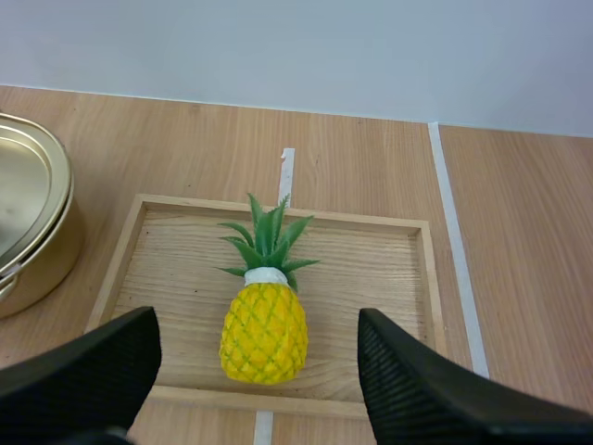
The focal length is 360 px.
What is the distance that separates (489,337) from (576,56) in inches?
10.97

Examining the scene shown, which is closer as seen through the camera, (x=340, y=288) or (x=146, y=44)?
(x=340, y=288)

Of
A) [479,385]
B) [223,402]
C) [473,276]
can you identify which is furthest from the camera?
[473,276]

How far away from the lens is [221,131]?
39.0cm

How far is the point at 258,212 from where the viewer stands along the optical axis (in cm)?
26.8

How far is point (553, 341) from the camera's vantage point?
11.51 inches

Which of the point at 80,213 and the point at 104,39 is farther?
the point at 104,39

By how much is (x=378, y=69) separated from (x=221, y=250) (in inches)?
9.39

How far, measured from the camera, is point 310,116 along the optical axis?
0.410 metres

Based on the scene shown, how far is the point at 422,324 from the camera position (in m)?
0.284

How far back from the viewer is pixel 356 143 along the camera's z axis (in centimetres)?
39.3

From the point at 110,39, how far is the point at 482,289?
0.423 m

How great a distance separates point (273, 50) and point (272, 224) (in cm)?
19.6

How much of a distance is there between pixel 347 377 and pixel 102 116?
36.5 cm

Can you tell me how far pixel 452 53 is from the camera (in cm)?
34.2

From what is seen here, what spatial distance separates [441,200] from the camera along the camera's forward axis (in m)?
0.359

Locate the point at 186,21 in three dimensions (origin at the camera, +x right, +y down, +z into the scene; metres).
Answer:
(-0.104, -0.190, 0.331)

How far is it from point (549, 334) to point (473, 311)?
0.211 feet

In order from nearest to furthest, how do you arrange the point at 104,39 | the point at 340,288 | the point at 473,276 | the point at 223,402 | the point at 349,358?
the point at 223,402 → the point at 349,358 → the point at 340,288 → the point at 473,276 → the point at 104,39

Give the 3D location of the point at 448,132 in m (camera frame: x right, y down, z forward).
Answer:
(0.172, -0.108, 0.410)

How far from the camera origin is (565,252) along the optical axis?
337 millimetres

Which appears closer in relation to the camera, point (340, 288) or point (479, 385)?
point (479, 385)

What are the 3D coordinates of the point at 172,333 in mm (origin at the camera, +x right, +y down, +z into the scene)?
(-95, 81, 269)
